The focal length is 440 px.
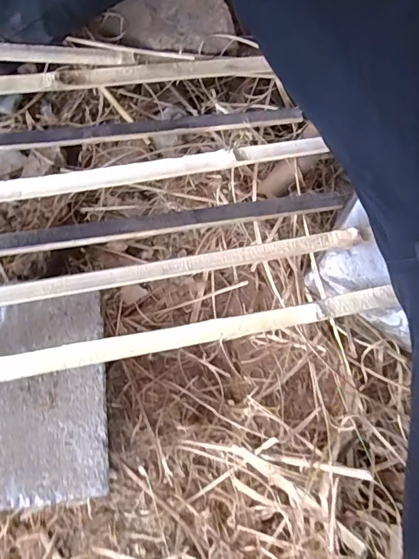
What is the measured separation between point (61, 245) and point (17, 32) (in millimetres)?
249

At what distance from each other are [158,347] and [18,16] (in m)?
0.38

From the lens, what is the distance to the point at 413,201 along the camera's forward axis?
370 millimetres

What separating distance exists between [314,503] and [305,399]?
106mm

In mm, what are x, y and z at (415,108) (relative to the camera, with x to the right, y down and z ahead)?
(165, -142, 357)

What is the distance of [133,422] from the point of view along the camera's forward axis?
0.51 m

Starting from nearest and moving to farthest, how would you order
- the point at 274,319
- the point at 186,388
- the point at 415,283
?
the point at 415,283
the point at 274,319
the point at 186,388

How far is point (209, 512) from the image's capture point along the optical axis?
0.50 meters

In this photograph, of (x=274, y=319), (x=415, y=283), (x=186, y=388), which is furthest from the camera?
(x=186, y=388)

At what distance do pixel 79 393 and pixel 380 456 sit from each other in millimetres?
324

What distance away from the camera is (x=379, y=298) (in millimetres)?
481

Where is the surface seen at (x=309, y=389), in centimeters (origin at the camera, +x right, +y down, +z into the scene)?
(11.2, 11.9, 55.1)

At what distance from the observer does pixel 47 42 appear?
0.47 metres

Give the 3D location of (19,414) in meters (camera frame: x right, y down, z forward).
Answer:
(-0.177, 0.120, 0.418)

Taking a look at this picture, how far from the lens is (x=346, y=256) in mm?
495

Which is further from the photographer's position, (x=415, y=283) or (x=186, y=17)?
(x=186, y=17)

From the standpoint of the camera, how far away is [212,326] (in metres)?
0.45

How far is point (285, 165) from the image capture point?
1.717 ft

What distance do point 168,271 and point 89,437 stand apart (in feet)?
0.56

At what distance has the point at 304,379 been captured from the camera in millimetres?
556

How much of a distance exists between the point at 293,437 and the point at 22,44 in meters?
0.53

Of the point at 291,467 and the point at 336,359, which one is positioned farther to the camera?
the point at 336,359

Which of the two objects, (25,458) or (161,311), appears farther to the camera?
(161,311)
